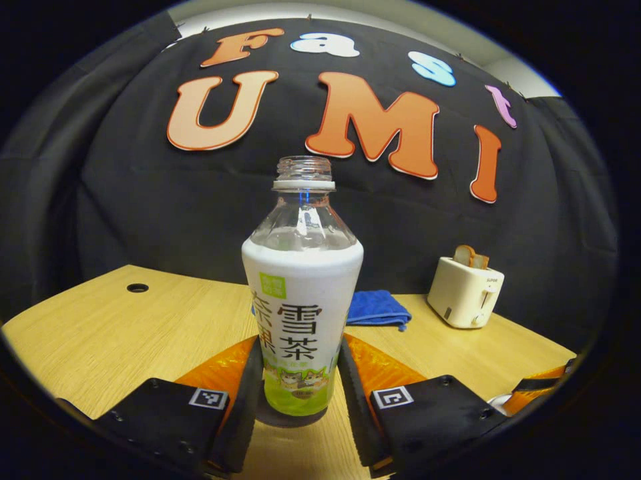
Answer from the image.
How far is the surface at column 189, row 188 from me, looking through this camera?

Around 0.421 meters.

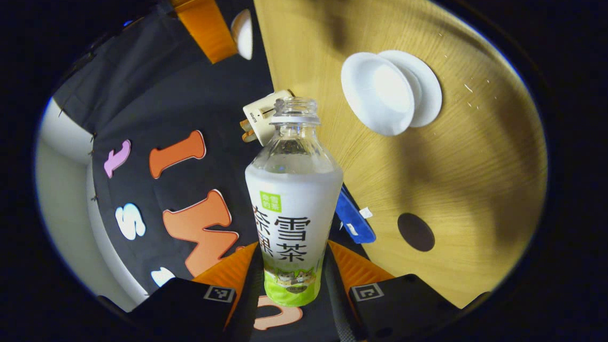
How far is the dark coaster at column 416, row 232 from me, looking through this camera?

Around 0.250 meters.

